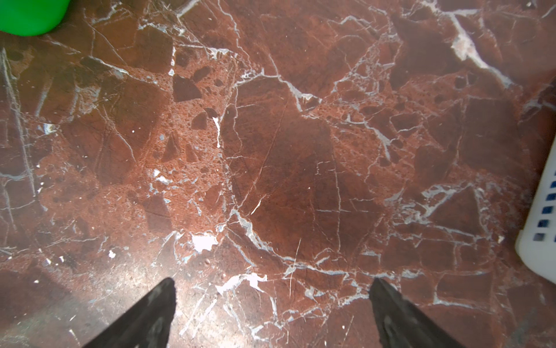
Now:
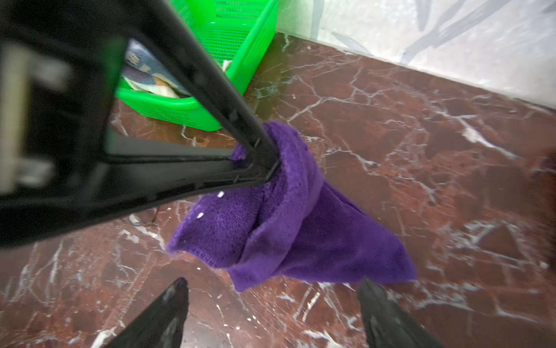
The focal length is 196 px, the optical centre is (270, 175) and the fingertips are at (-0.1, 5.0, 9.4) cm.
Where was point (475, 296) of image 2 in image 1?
[412, 284]
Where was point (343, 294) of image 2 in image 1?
[248, 298]
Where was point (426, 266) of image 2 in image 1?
[362, 253]
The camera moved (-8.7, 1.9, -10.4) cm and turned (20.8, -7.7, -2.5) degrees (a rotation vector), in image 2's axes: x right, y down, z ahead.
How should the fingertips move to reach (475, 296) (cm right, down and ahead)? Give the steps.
In image 1: (412, 284)
Lens distortion: small
With the camera's turn undone = (412, 284) rotated by (-20.8, 7.7, 2.5) degrees = (520, 452)
Disparity in y = 452 - 296 = 156 px
Pixels from centre = 452 - 175 = 277 px
Depth = (focal length · move down - pixels from centre · move ahead) / disparity = (196 · 1.9 - 277 · (-10.4)) / 156 = (372.4 - (-2880.8)) / 156 = 3253.2 / 156 = 20.9 cm
Right of the camera ≈ 22.0 cm
Down from the camera ≈ 12.1 cm
Offset = (right, down, depth) - fingertips = (22.0, 12.1, 20.9) - (-0.1, 5.0, 9.4) = (22.1, 7.1, 11.5) cm
Between the fingers? no
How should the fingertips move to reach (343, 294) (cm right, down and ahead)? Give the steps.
In image 1: (248, 298)
Lens distortion: small
With the camera's turn undone = (248, 298) rotated by (-20.8, 7.7, 2.5) degrees = (262, 431)
Disparity in y = 431 - 294 = 137 px
Pixels from centre = 431 - 175 = 256 px
Depth = (focal length · move down - pixels from centre · move ahead) / disparity = (196 · 1.9 - 256 · (-10.4)) / 137 = (372.4 - (-2662.4)) / 137 = 3034.8 / 137 = 22.2 cm
Right of the camera ≈ 8.2 cm
Down from the camera ≈ 12.7 cm
Offset = (right, down, depth) - fingertips = (8.2, 12.7, 22.2) - (-0.1, 5.0, 9.4) = (8.3, 7.7, 12.8) cm
Between the fingers? no
